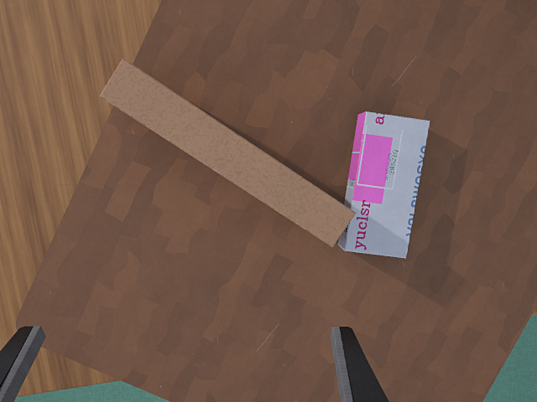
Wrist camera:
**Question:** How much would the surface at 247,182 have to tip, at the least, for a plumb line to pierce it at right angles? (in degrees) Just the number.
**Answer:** 0

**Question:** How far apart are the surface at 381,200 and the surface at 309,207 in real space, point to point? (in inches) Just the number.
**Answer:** 2.7

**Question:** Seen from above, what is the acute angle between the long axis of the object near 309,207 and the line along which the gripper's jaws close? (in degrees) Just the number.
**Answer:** 33

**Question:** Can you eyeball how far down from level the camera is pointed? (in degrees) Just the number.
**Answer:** 83

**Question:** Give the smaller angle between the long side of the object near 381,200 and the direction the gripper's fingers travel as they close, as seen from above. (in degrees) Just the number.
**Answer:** 83

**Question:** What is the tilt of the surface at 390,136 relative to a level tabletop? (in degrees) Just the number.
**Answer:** 0

